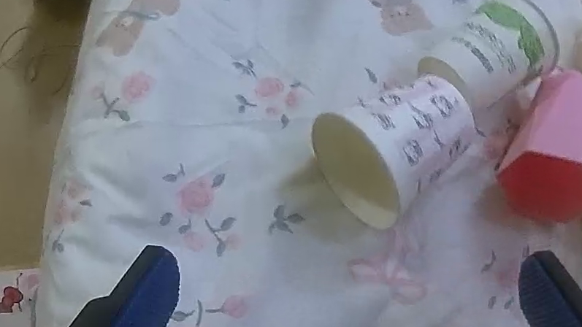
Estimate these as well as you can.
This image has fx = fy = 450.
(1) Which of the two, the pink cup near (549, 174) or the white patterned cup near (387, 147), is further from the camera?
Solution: pink cup
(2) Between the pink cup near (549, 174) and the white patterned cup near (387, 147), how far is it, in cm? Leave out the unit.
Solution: 10.9
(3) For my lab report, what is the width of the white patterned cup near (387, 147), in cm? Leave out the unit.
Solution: 5.7
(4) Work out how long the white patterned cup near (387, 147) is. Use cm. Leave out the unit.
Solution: 8.9
